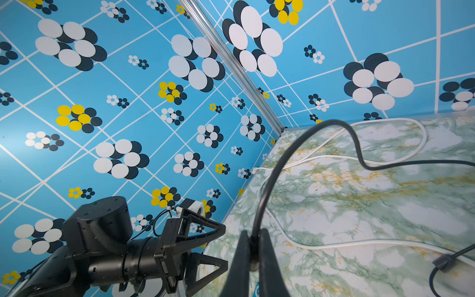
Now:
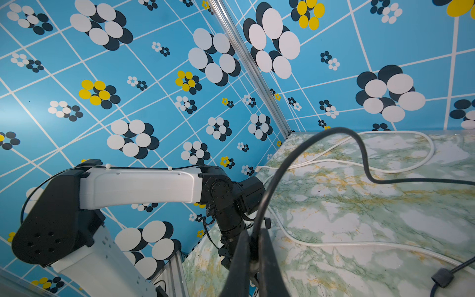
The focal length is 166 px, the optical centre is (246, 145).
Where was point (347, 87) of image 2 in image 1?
[334, 80]
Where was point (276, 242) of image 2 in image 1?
[277, 248]
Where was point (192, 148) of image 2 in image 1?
[184, 159]
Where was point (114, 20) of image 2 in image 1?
[84, 38]
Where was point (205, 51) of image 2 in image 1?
[186, 58]
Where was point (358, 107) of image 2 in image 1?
[348, 99]
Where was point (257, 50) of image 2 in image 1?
[239, 51]
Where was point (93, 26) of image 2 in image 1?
[61, 47]
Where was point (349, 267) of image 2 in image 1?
[352, 269]
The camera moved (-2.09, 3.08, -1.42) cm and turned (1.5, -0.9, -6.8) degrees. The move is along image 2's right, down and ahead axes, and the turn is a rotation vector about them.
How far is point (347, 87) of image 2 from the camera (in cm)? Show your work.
Match in image 1: (334, 80)
Lens distortion: small
Corrected for the turn = (334, 80) rotated by (-1.5, 0.9, 6.8) degrees = (343, 95)
Disparity in y = 95 - 87 = 8 px, too small to triangulate
Estimated depth ~ 54.2 cm
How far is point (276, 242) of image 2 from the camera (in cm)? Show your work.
Match in image 1: (277, 248)
Lens distortion: small, but non-square pixels can throw off triangulation
Estimated depth ~ 45.2 cm
